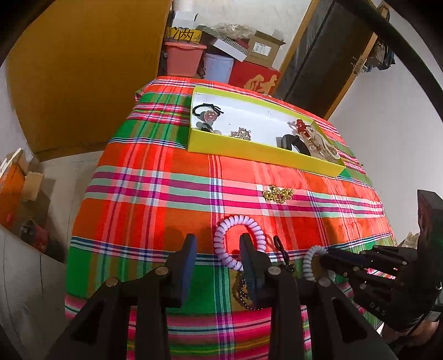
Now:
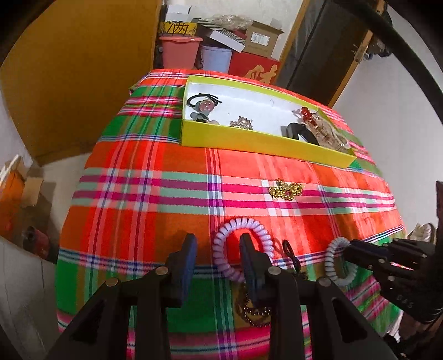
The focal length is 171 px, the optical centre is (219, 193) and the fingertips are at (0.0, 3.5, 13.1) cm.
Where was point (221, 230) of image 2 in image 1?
[221, 224]
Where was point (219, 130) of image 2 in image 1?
[222, 139]
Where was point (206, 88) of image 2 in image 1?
[209, 99]
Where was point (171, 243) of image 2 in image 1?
[178, 234]
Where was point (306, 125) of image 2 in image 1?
[300, 137]
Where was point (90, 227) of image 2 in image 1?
[105, 218]
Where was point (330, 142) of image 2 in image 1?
[321, 153]
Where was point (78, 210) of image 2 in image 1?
[93, 202]
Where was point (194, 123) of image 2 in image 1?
[200, 132]
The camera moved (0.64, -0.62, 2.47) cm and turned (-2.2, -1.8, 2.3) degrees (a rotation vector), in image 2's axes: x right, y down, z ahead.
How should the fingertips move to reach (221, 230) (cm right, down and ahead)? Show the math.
Same point in image 1: (221, 224)
Lens distortion: small
Corrected for the turn = (221, 224) rotated by (2.2, 1.8, -2.3) degrees = (227, 217)
Disparity in y = 217 - 230 = -13 px
Pixels from centre = 217 - 193 = 24 px
Depth = (focal length · move down - pixels from centre · move ahead) / disparity = (171 · (-0.62) - 24 · 2.47) / (-13) = (-106.02 - 59.28) / (-13) = -165.3 / (-13) = 12.7 cm
Right of the camera = (x - centre x) · depth / focal length = (221 - 219) · 12.7 / 171 = 0.1 cm
Down from the camera = (y - centre y) · depth / focal length = (230 - 193) · 12.7 / 171 = 2.7 cm
From the fingertips = (right, down, depth) - fingertips = (0.1, 2.7, 12.7) - (0.0, 3.5, 13.1) = (0.1, -0.8, -0.4) cm
Between the fingers? yes
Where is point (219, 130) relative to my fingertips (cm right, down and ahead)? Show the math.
Same point in image 1: (222, 139)
Lens distortion: small
Corrected for the turn = (222, 139) rotated by (2.2, 1.8, -2.3) degrees = (225, 131)
Disparity in x = 225 - 219 = 6 px, too small to triangulate
Depth ≈ 16.4 cm
Right of the camera ≈ 0.0 cm
Down from the camera ≈ -6.4 cm
From the fingertips = (right, down, depth) - fingertips = (0.0, -6.4, 16.4) - (0.0, 3.5, 13.1) = (0.0, -9.9, 3.3) cm
Between the fingers? no
